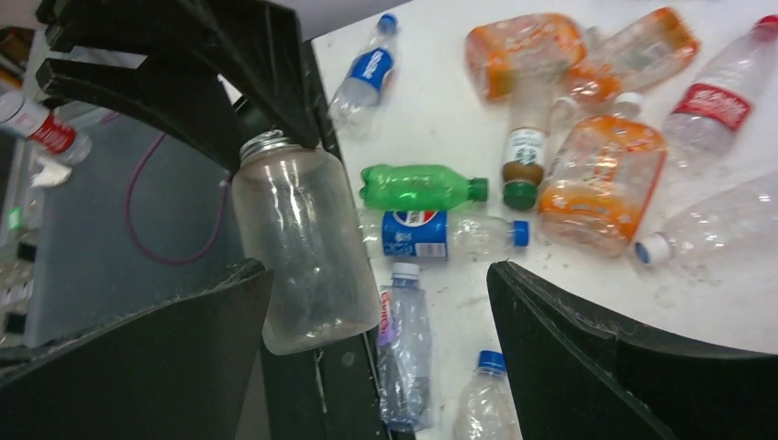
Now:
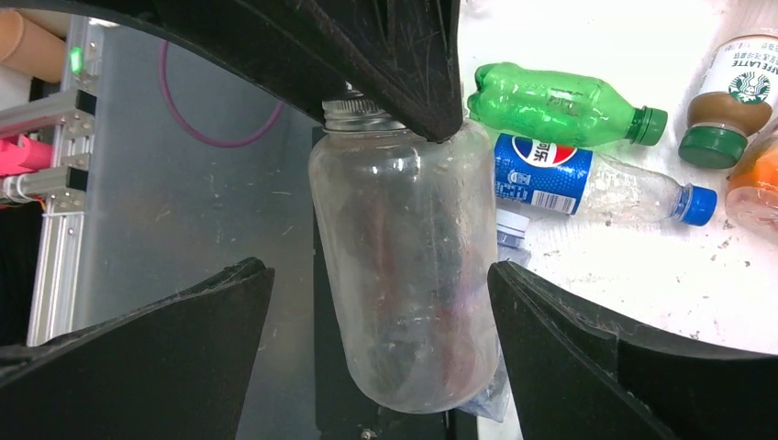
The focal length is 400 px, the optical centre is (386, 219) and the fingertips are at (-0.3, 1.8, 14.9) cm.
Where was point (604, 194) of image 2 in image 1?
[461, 237]
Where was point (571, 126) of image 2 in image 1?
[430, 197]
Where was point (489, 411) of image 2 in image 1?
[421, 422]
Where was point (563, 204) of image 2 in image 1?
[438, 249]
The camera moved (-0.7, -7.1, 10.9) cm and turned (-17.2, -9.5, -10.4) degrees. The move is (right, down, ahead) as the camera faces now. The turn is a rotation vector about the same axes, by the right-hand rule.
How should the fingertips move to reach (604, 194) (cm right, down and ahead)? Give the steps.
Same point in image 1: (461, 237)
Lens distortion: small
Corrected for the turn = (461, 237) rotated by (17.2, 9.5, 10.4) degrees = (542, 134)
Parallax in x = 542 − 604 = -62 px
Pixels from centre = 542 − 386 = 156 px
Depth = (focal length × move right − pixels from centre × move ahead) ÷ parallax = (400 × (-0.7) − 156 × 10.9) ÷ (-62) = (-280 − 1700.4) ÷ (-62) = -1980.4 ÷ (-62) = 31.9 cm
Right of the camera ≈ 17.6 cm
Down from the camera ≈ -2.0 cm
From the fingertips = (right, down, depth) − fingertips = (17.6, -2.0, 31.9) − (-0.3, 1.8, 14.9) = (17.9, -3.8, 17.0) cm
If I closed now, would that point be between the fingertips? no
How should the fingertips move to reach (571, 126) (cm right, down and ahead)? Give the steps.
Same point in image 1: (430, 197)
Lens distortion: small
Corrected for the turn = (430, 197) rotated by (17.2, 9.5, 10.4) degrees = (519, 84)
Parallax in x = 519 − 571 = -52 px
Pixels from centre = 519 − 386 = 133 px
Depth = (focal length × move right − pixels from centre × move ahead) ÷ parallax = (400 × (-0.7) − 133 × 10.9) ÷ (-52) = (-280 − 1449.7) ÷ (-52) = -1729.7 ÷ (-52) = 33.3 cm
Right of the camera = (x − centre x) × depth ÷ focal length = (571 − 386) × 33.3 ÷ 400 = 15.4 cm
Down from the camera = (y − centre y) × depth ÷ focal length = (126 − 219) × 33.3 ÷ 400 = -7.7 cm
From the fingertips = (right, down, depth) − fingertips = (15.4, -7.7, 33.3) − (-0.3, 1.8, 14.9) = (15.7, -9.5, 18.4) cm
If I closed now, would that point be between the fingertips? no
